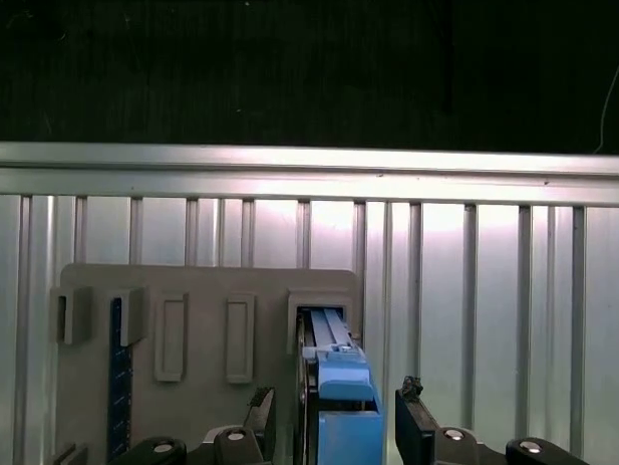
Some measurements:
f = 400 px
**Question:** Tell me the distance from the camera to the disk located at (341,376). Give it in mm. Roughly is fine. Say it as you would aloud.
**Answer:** one hundred twenty-nine millimetres

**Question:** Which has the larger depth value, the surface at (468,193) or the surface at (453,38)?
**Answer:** the surface at (453,38)

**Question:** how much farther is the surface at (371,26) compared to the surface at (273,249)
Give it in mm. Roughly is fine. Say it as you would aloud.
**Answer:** eight hundred four millimetres

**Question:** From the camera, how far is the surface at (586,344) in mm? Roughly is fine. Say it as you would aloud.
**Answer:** two hundred eighty-one millimetres

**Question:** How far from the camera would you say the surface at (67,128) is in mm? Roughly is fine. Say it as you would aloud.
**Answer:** one thousand fifty-nine millimetres

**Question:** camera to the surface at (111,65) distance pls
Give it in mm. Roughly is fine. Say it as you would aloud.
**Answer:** one thousand sixty-three millimetres

